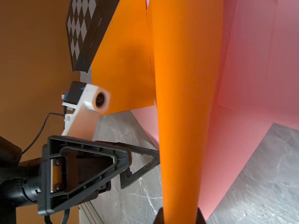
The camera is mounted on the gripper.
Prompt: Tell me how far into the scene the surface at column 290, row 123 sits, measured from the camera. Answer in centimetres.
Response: The surface at column 290, row 123 sits about 12.5 cm away.

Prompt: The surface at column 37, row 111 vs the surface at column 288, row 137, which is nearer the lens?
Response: The surface at column 288, row 137, it seems.

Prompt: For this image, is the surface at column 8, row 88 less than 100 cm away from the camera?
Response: yes

